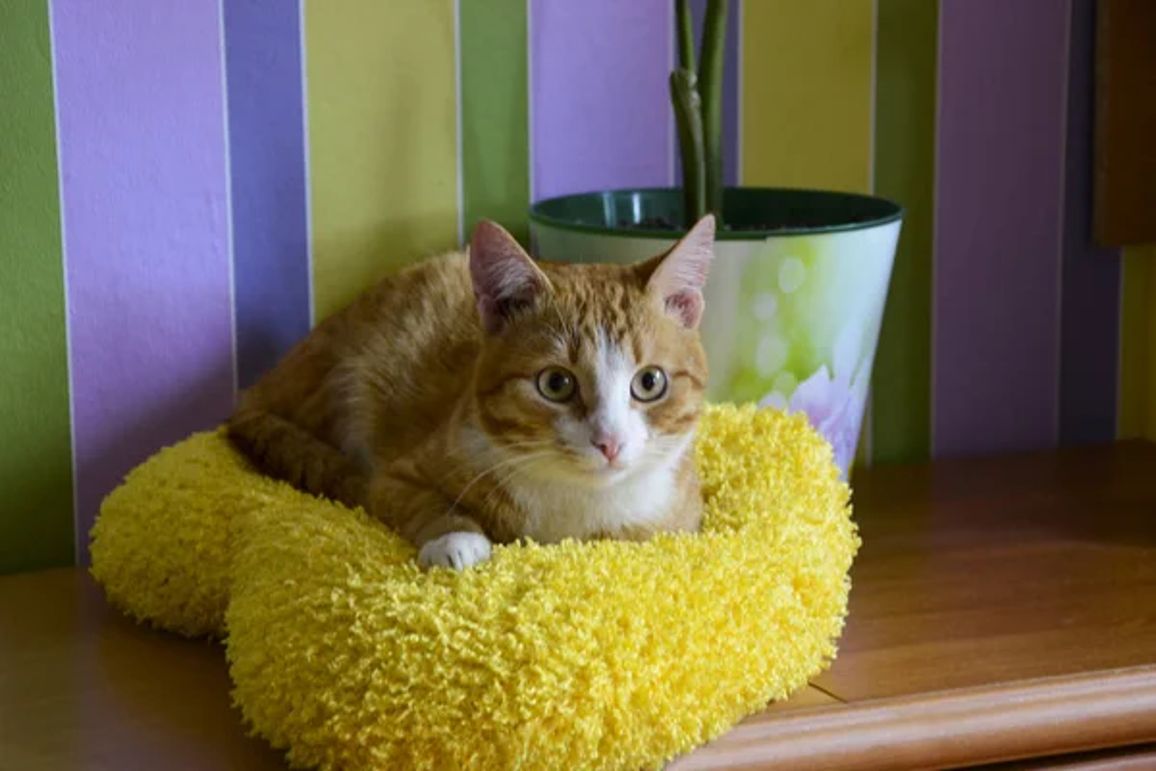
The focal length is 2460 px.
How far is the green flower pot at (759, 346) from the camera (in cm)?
116.2
